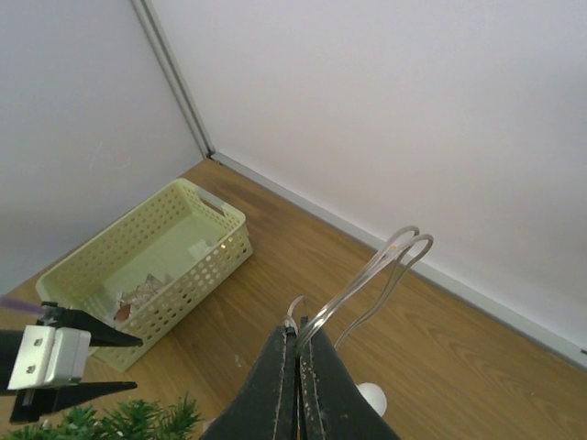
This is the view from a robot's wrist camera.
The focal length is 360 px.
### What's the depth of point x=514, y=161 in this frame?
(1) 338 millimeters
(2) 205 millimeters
(1)

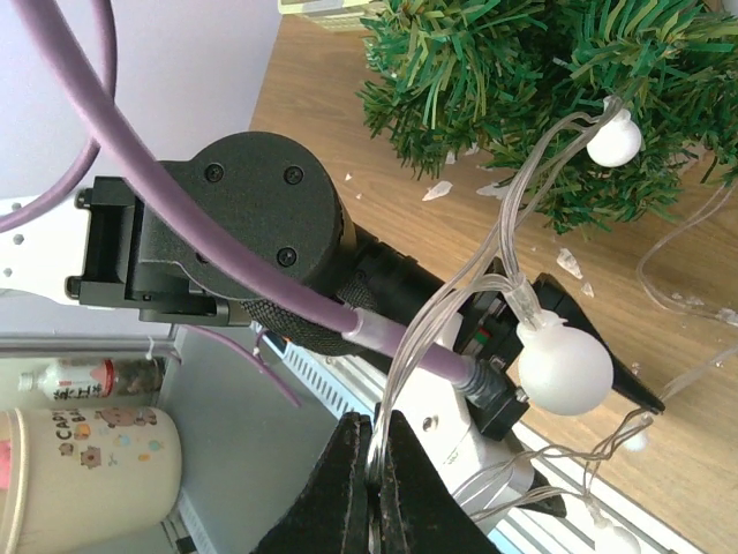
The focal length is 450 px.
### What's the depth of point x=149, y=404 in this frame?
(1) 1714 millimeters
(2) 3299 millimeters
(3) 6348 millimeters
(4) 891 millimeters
(4)

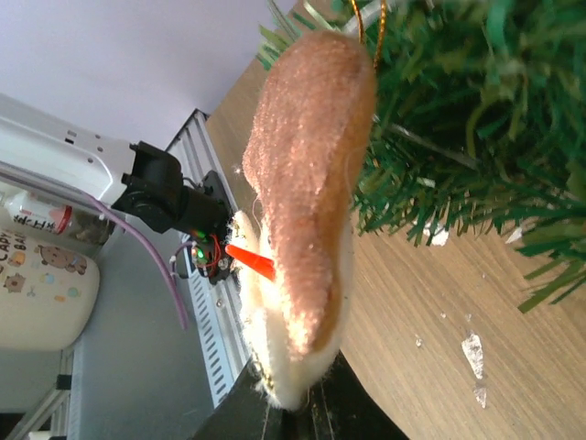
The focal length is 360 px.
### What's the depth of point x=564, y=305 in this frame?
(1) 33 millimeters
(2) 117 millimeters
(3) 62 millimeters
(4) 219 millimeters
(4)

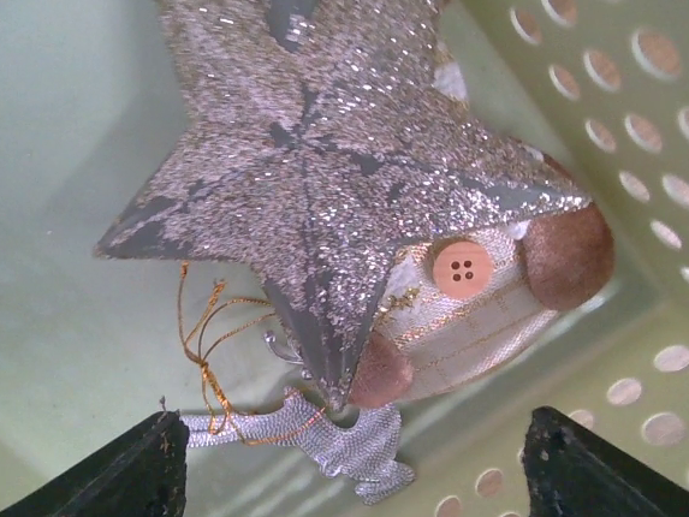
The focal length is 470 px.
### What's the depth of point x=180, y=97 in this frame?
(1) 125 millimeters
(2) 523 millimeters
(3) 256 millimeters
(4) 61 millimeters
(1)

